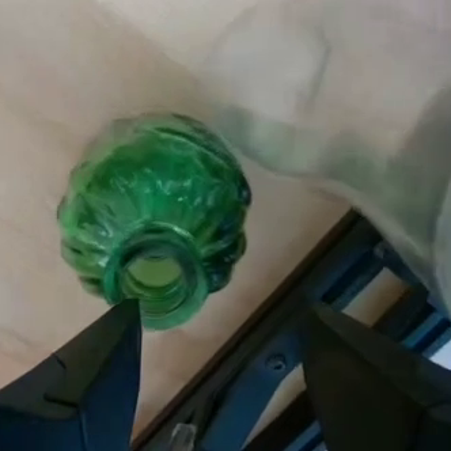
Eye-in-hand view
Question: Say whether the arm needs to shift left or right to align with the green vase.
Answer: left

